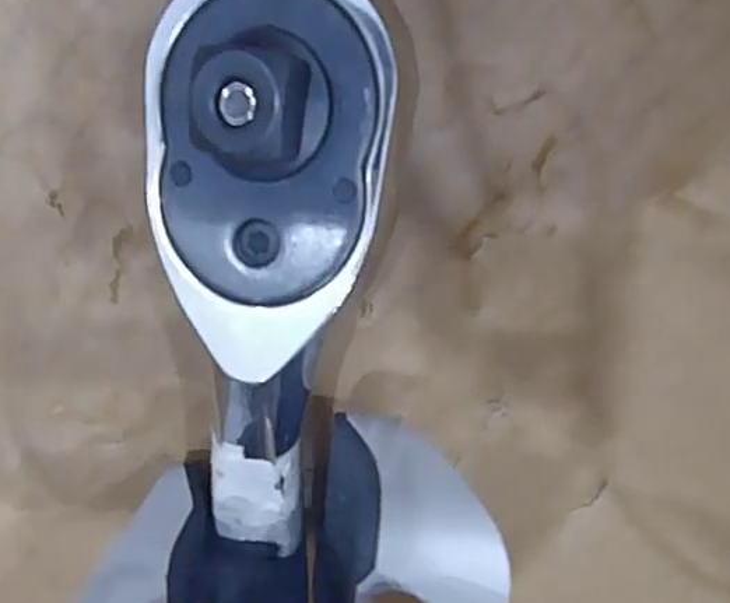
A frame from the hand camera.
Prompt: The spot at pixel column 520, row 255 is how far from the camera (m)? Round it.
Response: 0.11 meters

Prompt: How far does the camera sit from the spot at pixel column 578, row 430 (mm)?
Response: 123 millimeters

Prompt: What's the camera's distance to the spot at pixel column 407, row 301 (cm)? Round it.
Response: 11 centimeters

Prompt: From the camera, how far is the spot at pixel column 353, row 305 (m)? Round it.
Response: 0.11 meters

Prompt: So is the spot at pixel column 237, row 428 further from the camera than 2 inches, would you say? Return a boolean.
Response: true

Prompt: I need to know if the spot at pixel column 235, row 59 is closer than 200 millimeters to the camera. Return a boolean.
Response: true

